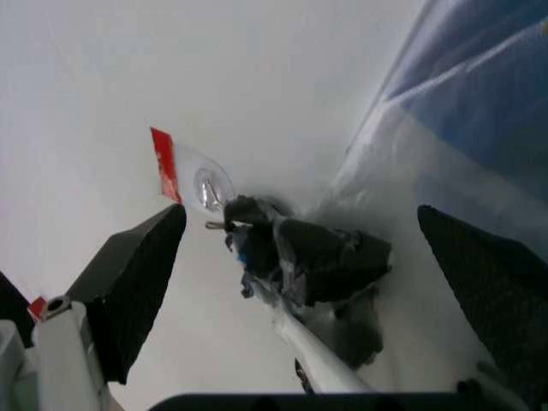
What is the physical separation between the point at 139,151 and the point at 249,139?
0.140 m

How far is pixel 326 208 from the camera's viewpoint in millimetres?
172

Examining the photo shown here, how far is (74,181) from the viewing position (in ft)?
1.252

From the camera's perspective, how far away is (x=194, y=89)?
0.203 m

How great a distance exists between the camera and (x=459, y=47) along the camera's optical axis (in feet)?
0.353

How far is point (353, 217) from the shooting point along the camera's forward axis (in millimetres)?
162

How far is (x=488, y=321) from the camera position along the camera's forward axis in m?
0.086

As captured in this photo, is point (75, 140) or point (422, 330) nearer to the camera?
point (422, 330)

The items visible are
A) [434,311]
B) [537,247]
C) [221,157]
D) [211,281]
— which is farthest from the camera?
[211,281]

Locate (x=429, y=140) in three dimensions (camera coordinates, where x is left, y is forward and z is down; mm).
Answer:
(-73, 125, -23)

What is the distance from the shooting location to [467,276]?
0.307 ft

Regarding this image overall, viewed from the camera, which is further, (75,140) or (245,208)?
(75,140)

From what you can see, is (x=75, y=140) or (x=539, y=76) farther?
(x=75, y=140)

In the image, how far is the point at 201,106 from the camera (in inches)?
8.10

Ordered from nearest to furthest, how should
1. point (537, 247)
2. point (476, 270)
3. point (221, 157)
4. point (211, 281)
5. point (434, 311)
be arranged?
point (476, 270)
point (537, 247)
point (434, 311)
point (221, 157)
point (211, 281)

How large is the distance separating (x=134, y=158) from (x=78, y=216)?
212 millimetres

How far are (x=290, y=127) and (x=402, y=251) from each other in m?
0.084

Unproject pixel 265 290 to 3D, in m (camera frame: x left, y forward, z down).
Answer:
(0.002, 0.171, 0.038)

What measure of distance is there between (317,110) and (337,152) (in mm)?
22

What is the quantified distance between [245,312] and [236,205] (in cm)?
11.9

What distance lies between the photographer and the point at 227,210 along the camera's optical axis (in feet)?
0.627

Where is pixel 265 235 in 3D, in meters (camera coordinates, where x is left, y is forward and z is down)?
(0.002, 0.176, 0.013)

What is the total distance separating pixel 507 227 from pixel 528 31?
2.37 inches
